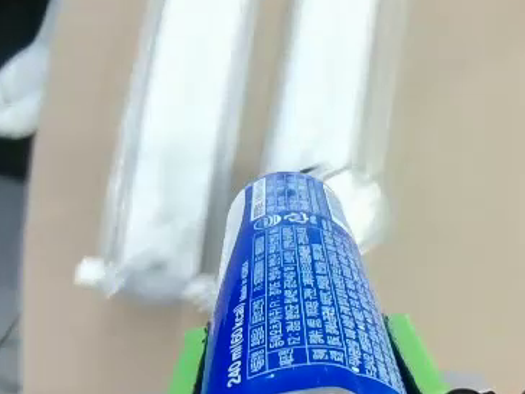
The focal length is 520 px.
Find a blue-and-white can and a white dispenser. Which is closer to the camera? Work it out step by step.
Blue-and-white can: at (305, 326), depth ≈ 11.5 cm
White dispenser: at (202, 67), depth ≈ 43.1 cm
Comparison: 11.5 < 43.1
Closer to the camera: blue-and-white can
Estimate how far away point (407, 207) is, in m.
0.464
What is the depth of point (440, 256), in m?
0.469
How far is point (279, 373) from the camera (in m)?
0.101
